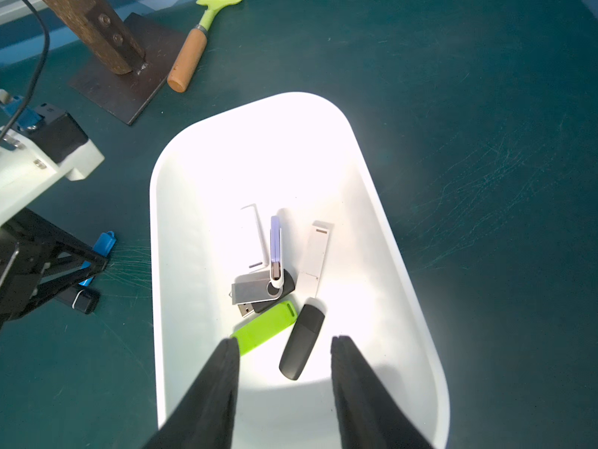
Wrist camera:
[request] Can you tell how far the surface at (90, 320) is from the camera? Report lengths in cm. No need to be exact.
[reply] approximately 24 centimetres
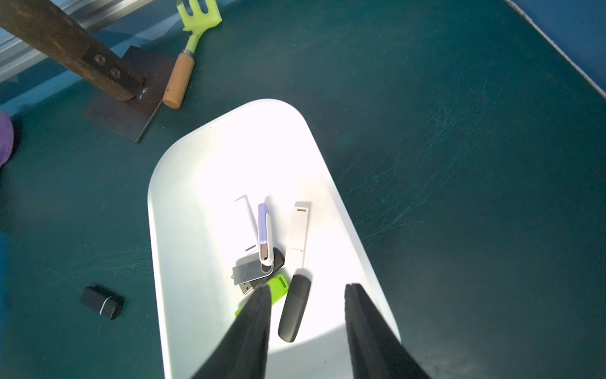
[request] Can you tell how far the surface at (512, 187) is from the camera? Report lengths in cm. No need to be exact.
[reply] approximately 20 centimetres
